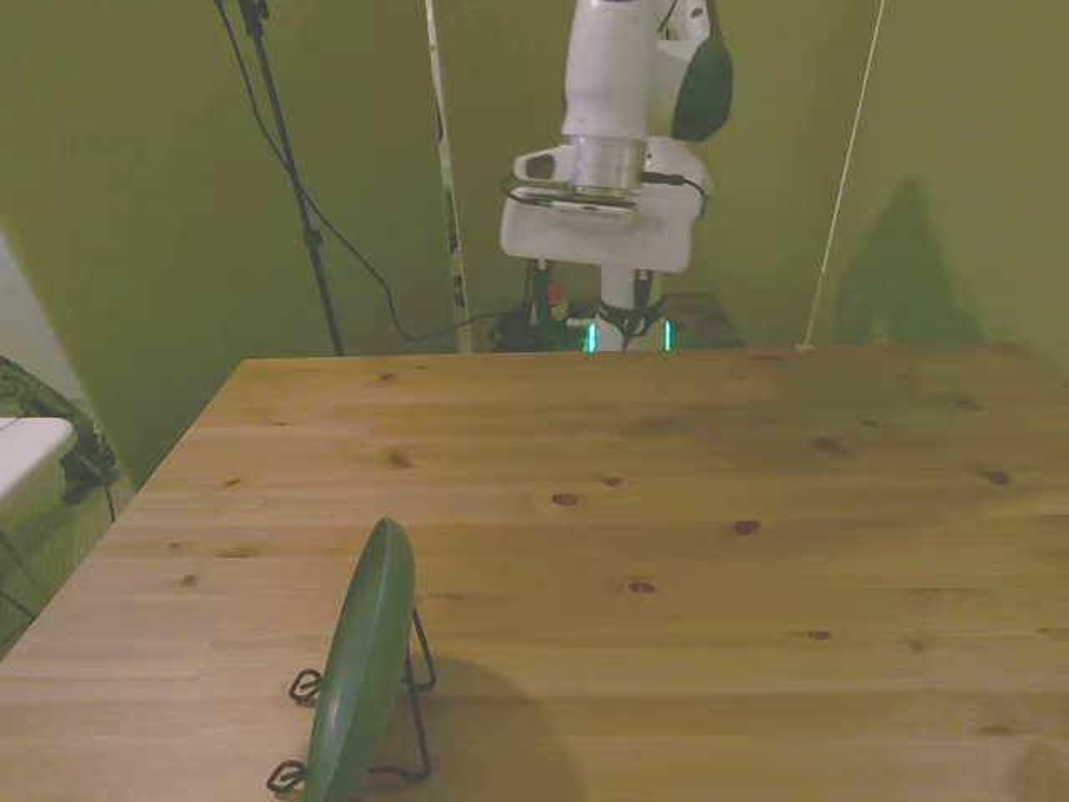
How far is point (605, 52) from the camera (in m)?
0.584
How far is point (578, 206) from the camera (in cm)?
66.5
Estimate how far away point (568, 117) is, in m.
0.629
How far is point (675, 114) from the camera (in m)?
0.675
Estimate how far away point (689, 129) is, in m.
0.686
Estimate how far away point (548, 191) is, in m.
0.653
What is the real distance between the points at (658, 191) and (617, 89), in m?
0.107
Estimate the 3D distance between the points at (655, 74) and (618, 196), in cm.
11.3
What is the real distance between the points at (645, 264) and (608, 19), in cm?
22.3
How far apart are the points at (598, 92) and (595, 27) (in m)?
0.053
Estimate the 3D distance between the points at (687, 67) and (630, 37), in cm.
10.3
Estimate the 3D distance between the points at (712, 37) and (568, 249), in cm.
27.2
